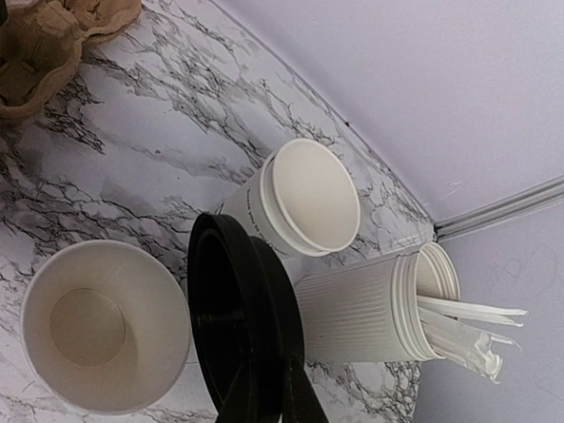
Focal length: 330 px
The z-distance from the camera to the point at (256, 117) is 411 mm.
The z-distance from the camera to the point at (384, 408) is 393 mm.
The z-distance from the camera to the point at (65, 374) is 129 mm.
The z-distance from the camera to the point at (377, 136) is 589 mm.
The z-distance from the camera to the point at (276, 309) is 92 mm.
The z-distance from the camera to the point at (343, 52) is 484 mm.
